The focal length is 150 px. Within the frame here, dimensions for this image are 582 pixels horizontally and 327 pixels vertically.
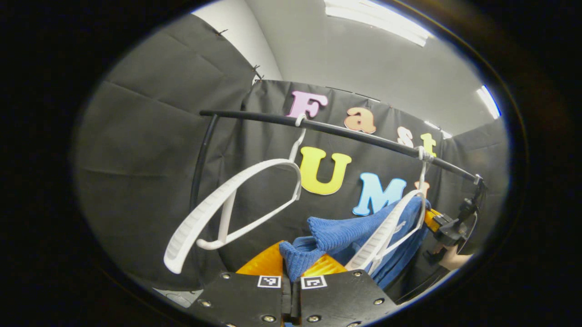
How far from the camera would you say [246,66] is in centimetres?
95.8

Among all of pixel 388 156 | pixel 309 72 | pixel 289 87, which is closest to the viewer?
pixel 388 156

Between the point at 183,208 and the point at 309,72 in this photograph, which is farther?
the point at 309,72

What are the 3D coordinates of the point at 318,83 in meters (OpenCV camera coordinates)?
(0.567, -1.901, 2.473)

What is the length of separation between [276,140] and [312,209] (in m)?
0.560

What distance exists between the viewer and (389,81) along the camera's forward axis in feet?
5.482

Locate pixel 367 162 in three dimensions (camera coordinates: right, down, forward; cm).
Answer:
(52.4, -2.1, 89.7)

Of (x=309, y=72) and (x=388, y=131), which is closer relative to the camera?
(x=388, y=131)

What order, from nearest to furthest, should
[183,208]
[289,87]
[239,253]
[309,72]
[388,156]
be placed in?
[183,208] < [239,253] < [388,156] < [289,87] < [309,72]

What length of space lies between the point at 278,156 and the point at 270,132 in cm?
20.0

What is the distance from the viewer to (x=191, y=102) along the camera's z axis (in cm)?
61.2

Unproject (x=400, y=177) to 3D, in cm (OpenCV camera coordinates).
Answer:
(79.9, 9.8, 83.8)

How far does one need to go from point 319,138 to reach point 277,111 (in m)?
0.389

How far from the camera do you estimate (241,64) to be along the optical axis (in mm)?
903

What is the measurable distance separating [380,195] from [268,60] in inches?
95.41

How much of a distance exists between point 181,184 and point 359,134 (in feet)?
2.762

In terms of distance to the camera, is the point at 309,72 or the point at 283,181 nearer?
the point at 283,181

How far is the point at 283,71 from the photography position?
7.465ft

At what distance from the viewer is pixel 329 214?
2.712 feet

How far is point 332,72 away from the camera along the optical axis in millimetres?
2057

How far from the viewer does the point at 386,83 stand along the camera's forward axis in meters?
1.775

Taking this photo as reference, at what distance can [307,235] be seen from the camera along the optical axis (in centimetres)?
77.1

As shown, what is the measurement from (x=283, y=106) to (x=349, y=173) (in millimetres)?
745
